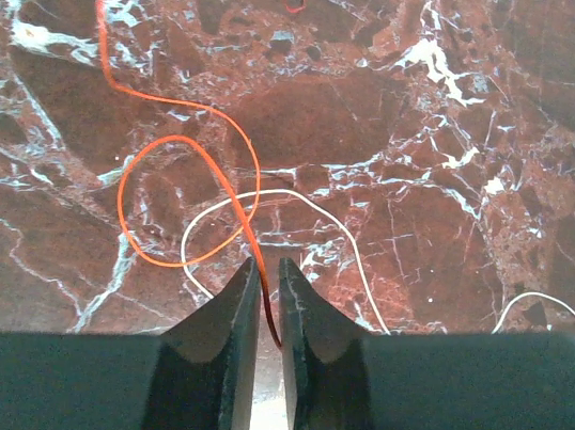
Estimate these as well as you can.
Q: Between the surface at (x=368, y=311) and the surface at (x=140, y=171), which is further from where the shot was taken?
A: surface at (x=368, y=311)
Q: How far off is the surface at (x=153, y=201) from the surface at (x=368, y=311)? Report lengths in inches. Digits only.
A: 7
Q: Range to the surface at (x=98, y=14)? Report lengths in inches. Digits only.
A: 11
